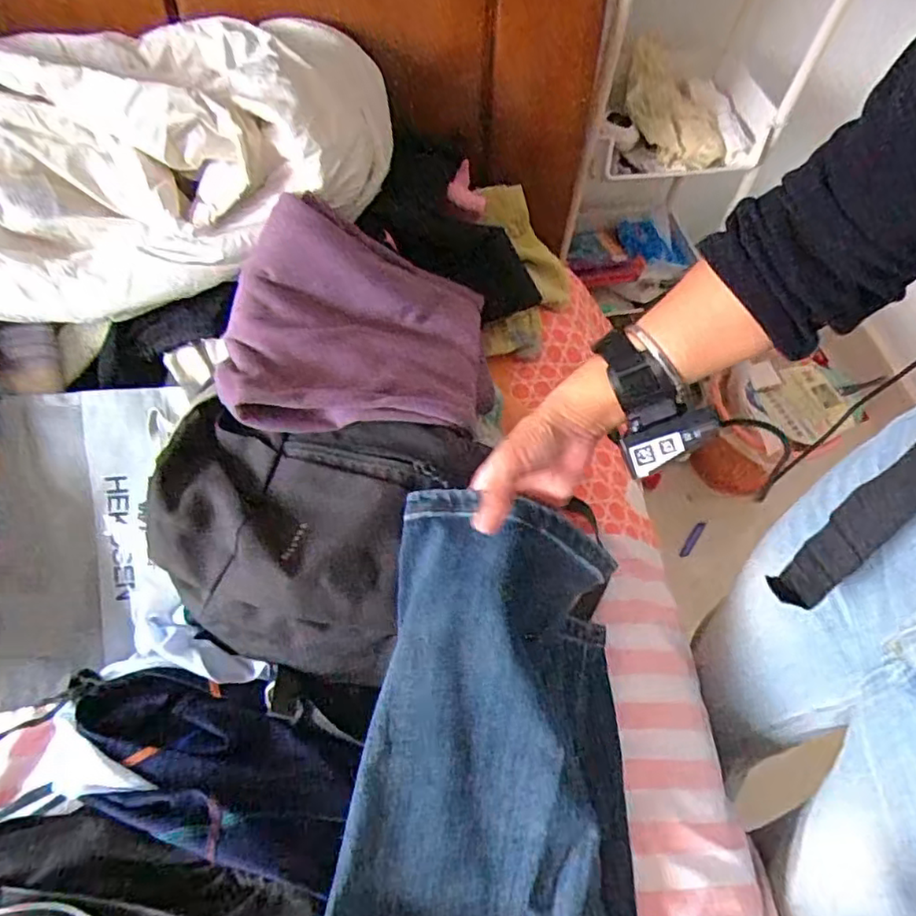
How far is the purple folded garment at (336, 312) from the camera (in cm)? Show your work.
Endpoints: (214, 378), (491, 380)
Real size ≈ 25.0 cm
Size in pixels = √((491 − 214)² + (380 − 378)²) = 277 px
Focal length ≈ 620 px
Distance = focal length × real size ÷ size in pixels = 620 × 25.0 ÷ 277 = 56.0 cm
